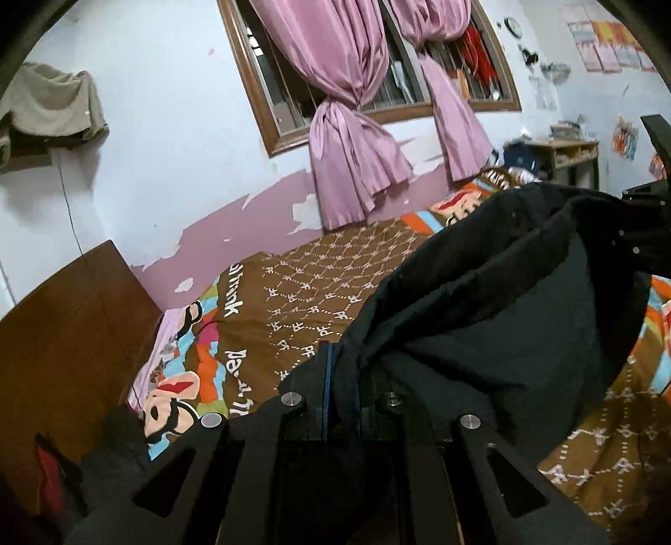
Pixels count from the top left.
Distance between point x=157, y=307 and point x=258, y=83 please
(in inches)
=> ~43.3 in
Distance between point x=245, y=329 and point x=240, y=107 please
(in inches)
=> ~34.2 in
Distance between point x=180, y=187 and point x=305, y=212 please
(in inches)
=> ~22.3 in
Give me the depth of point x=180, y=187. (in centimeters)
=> ~90.0 cm
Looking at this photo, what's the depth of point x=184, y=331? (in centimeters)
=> ~79.5 cm
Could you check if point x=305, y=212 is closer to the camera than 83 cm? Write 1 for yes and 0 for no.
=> 0
